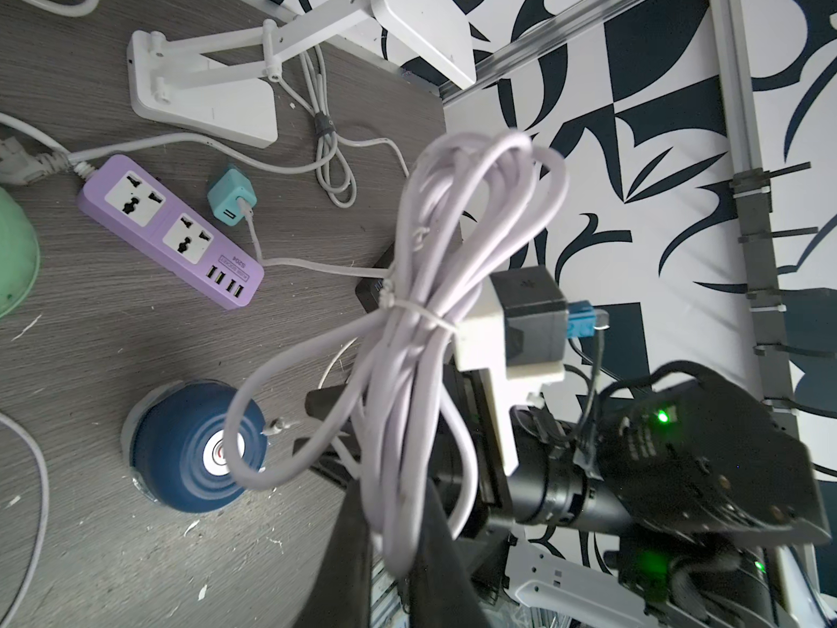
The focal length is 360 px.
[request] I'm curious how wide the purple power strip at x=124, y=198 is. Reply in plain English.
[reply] 54 mm, roughly.
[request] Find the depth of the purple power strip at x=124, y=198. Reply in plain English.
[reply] 299 mm or so.
